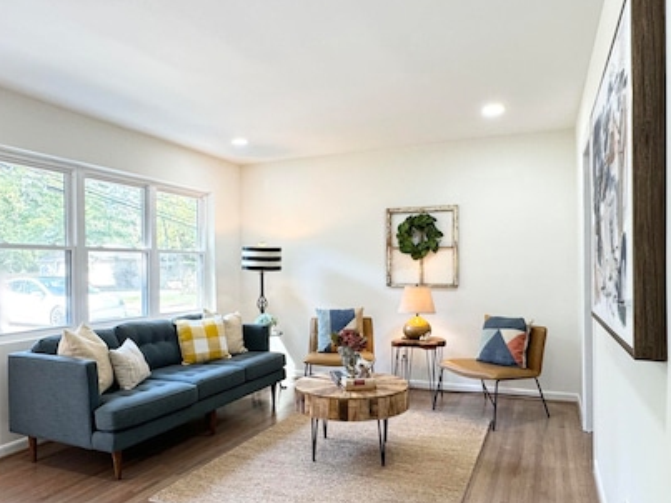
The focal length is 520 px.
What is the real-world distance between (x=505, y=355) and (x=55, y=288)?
3.63m

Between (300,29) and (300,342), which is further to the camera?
(300,342)

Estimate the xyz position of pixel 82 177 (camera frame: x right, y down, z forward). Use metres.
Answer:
(-2.04, -0.59, 4.18)

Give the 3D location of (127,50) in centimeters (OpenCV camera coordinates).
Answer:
(-116, -111, 293)

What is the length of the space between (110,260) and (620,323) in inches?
157

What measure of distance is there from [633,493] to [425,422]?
7.94 ft

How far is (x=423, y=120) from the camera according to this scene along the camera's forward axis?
14.6 feet

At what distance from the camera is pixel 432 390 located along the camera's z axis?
516 centimetres

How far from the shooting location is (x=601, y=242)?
2.14 m

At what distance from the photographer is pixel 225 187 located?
592 centimetres

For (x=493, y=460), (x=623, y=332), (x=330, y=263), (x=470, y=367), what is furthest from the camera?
(x=330, y=263)

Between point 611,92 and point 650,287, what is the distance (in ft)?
2.64

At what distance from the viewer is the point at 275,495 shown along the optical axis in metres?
2.80

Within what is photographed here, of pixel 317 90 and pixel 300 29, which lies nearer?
pixel 300 29

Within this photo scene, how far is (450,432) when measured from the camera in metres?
3.86

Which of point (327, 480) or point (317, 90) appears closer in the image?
point (327, 480)

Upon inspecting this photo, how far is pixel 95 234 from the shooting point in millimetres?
4323

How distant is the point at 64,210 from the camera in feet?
13.4

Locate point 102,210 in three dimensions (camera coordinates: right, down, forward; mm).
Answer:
(-1981, -340, 4406)

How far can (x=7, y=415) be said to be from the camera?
348 centimetres

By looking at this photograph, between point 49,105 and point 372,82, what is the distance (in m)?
2.38

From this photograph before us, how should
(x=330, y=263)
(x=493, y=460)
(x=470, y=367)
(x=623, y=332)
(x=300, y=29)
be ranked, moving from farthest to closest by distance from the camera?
(x=330, y=263), (x=470, y=367), (x=493, y=460), (x=300, y=29), (x=623, y=332)

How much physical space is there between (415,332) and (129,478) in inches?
109
